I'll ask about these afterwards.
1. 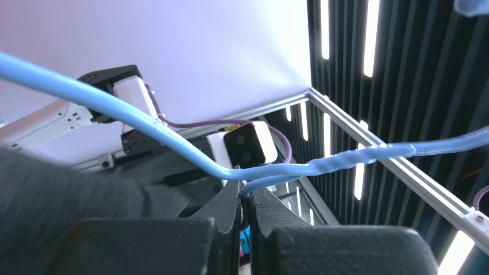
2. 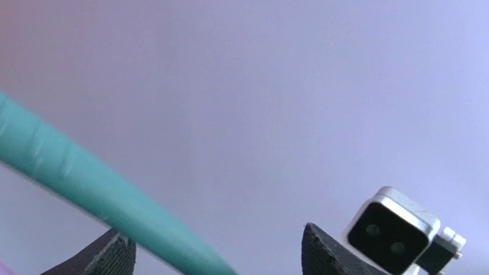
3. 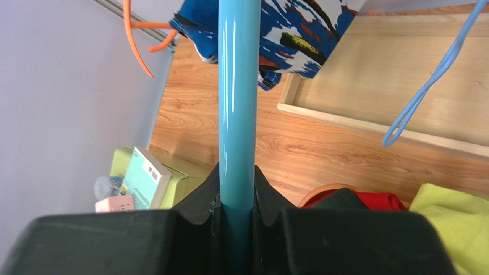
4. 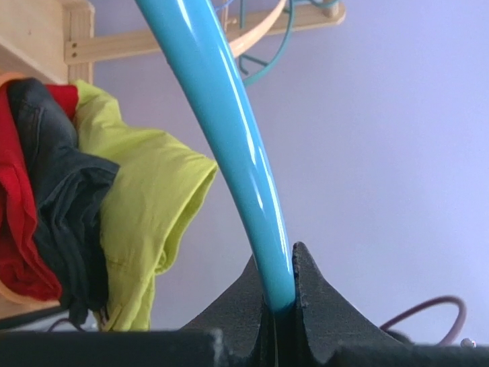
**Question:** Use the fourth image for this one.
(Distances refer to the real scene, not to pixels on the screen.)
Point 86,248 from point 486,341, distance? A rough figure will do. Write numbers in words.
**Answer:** seventy-three centimetres

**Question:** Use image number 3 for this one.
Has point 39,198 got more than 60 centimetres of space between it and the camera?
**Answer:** yes

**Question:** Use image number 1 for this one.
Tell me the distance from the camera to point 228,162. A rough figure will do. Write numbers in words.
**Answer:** twenty-four centimetres

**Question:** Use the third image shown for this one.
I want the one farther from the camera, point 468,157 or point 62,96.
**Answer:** point 62,96

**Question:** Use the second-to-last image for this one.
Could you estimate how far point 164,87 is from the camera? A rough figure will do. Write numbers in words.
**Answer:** one hundred two centimetres

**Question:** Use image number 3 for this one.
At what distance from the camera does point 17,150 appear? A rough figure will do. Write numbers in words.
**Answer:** sixty-nine centimetres

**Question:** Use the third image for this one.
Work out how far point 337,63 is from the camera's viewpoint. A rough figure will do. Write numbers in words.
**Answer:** fifty-nine centimetres

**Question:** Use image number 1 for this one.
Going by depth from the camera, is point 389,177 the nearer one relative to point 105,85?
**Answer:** no

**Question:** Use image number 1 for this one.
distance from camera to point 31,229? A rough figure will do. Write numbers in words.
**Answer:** twelve centimetres

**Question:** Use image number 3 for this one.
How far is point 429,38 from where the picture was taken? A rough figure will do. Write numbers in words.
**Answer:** forty-nine centimetres

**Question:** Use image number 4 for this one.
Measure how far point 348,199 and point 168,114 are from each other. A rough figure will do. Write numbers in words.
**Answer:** forty-two centimetres

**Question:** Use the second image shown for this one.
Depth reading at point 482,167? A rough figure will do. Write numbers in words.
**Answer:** sixty-four centimetres

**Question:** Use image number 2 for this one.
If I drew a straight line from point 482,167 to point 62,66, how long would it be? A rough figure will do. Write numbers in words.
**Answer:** fifty-eight centimetres

